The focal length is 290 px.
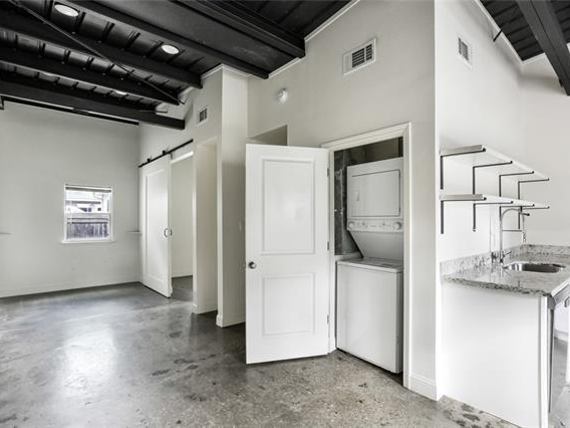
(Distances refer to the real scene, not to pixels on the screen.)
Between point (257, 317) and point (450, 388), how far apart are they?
165 cm

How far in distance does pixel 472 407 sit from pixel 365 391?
0.74 m

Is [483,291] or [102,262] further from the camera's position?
[102,262]

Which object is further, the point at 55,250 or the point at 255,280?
the point at 55,250

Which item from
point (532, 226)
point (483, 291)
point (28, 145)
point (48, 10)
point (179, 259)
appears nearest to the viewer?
point (483, 291)

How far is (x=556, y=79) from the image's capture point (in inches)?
138

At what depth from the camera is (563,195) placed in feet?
11.3

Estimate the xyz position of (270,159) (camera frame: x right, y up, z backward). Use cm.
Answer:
(-14, 53, -282)

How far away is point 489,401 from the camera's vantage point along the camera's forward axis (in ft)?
6.63

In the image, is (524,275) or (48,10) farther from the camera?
(48,10)

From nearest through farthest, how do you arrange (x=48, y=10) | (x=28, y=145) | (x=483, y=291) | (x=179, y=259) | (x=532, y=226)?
(x=483, y=291), (x=48, y=10), (x=532, y=226), (x=28, y=145), (x=179, y=259)

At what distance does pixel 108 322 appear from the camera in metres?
3.91

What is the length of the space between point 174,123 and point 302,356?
3.96m

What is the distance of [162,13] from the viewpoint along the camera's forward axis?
8.04ft

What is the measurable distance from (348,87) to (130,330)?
12.3 feet

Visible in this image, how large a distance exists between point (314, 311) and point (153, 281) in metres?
4.03

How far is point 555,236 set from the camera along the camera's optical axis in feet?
11.5

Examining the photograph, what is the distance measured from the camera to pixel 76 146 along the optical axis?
5.82m

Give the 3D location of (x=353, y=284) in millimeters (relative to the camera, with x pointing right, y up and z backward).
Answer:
(671, -692, -2833)

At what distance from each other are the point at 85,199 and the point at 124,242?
3.80 ft

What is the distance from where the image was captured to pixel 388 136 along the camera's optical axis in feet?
7.99

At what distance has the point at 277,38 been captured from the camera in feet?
9.56

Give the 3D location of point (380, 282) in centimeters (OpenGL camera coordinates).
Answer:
(86, -62, -259)
